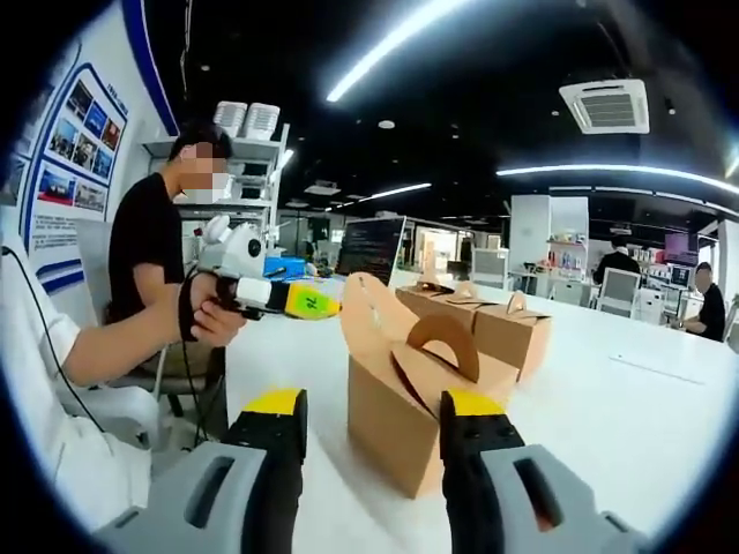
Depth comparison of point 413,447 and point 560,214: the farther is point 560,214.
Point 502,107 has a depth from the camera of 2.03 m.
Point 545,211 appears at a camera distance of 4.03 m.
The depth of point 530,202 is 4.32 m.
